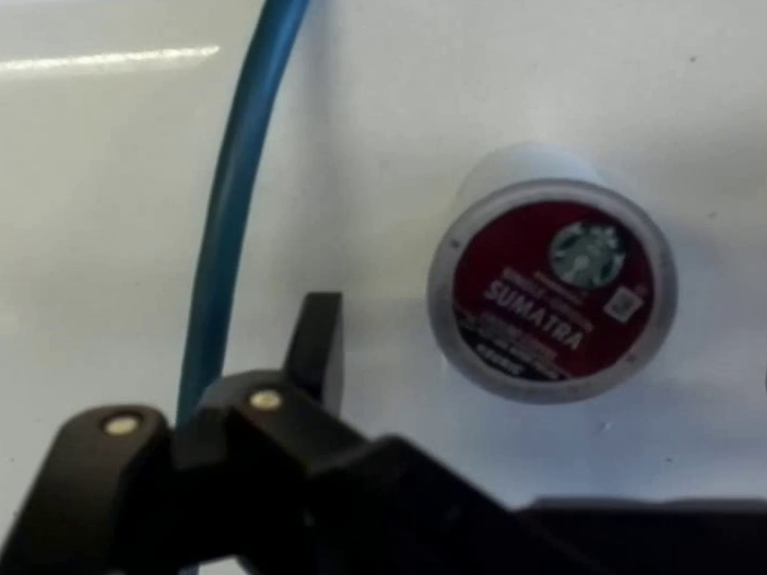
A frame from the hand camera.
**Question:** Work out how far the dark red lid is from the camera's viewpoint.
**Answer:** 158 mm

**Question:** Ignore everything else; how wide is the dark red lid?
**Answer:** 48 mm

